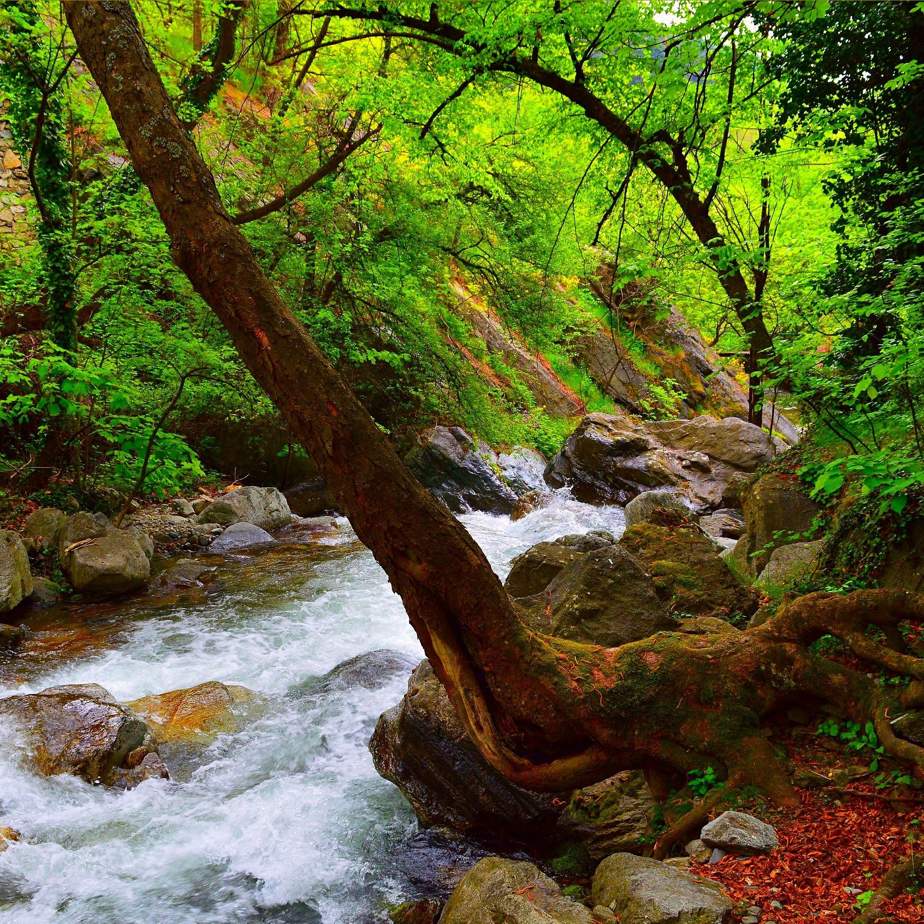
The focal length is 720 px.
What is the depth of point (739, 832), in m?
3.381
